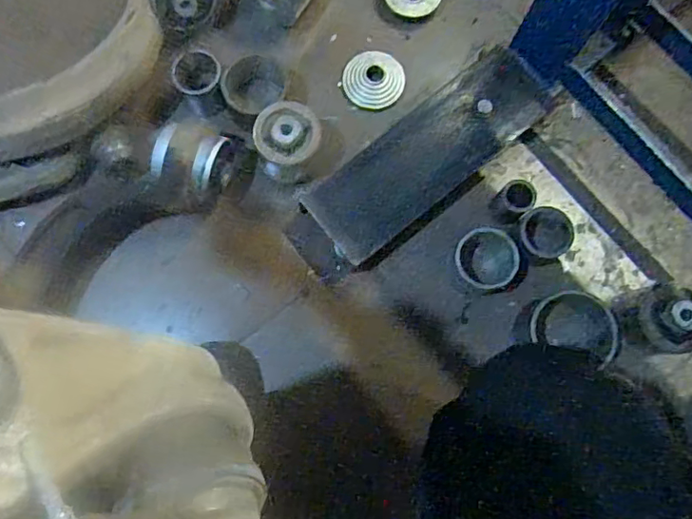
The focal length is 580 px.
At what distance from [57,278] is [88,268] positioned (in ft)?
0.116

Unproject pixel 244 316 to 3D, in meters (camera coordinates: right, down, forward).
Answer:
(-0.118, 0.066, 0.672)

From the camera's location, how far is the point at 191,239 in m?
0.679

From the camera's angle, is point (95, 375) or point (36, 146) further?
point (36, 146)

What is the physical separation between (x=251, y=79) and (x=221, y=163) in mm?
112

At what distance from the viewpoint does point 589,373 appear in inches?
25.24

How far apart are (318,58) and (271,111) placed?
0.513 feet

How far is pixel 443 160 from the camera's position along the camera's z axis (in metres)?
0.674

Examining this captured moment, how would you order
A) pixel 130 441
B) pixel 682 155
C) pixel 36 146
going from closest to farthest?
pixel 130 441
pixel 36 146
pixel 682 155

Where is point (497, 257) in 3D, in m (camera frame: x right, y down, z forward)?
(0.168, -0.003, 0.656)

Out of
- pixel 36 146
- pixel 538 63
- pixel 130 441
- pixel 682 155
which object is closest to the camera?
pixel 130 441

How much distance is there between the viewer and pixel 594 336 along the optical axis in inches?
25.16

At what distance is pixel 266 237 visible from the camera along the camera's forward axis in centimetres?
68.2

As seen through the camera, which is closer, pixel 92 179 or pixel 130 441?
pixel 130 441

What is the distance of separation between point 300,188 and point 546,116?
318 millimetres

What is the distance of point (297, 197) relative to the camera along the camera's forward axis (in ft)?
2.242

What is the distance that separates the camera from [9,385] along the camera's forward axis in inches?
6.22

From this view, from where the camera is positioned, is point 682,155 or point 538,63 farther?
point 682,155

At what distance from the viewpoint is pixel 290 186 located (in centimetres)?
68.5

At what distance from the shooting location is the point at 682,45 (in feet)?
2.438

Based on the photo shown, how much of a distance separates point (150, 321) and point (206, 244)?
111 mm

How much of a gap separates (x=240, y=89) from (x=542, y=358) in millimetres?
470

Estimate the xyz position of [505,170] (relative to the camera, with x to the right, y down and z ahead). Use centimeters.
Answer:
(19.2, -10.8, 71.4)
